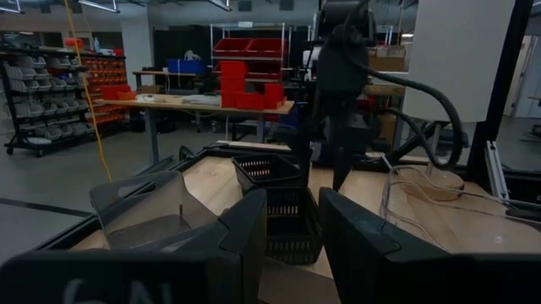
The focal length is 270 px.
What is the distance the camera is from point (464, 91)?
0.533 m

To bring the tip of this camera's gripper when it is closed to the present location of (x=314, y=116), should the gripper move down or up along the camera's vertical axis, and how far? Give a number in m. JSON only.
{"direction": "up", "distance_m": 0.071}

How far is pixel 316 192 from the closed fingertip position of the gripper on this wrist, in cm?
50.4

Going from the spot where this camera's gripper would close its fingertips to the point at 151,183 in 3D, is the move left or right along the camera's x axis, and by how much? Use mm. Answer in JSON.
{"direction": "left", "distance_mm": 214}

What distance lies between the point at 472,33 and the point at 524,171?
374 millimetres

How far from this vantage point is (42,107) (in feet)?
11.759

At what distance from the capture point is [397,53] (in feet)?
7.853

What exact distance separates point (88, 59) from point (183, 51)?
156.2cm

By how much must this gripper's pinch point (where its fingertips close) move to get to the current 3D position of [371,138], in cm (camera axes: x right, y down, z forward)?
(11.4, -3.9, 23.4)

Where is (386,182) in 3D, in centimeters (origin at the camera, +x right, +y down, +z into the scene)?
(26.5, 6.6, 63.3)

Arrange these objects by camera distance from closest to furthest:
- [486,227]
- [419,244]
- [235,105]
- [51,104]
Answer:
[419,244] → [486,227] → [235,105] → [51,104]

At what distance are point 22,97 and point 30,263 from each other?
4720 millimetres

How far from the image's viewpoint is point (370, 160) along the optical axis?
0.753 m

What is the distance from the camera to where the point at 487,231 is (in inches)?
18.66

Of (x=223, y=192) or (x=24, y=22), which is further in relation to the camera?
(x=24, y=22)

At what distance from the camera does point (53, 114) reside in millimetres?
3727

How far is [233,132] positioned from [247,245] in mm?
3450

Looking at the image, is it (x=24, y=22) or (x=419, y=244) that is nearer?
(x=419, y=244)

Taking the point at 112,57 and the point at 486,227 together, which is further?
the point at 112,57

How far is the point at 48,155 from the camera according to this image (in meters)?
3.269

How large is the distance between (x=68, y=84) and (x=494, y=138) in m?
4.759

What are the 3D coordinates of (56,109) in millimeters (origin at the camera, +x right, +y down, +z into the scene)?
(-2959, -615, 3700)

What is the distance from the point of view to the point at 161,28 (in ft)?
16.654

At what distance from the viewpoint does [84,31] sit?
4.614 meters

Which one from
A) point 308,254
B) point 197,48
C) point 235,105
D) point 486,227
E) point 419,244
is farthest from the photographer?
point 197,48

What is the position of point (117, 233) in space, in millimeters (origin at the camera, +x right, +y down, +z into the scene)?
(-241, 123, 422)

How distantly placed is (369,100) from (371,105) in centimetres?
4.5
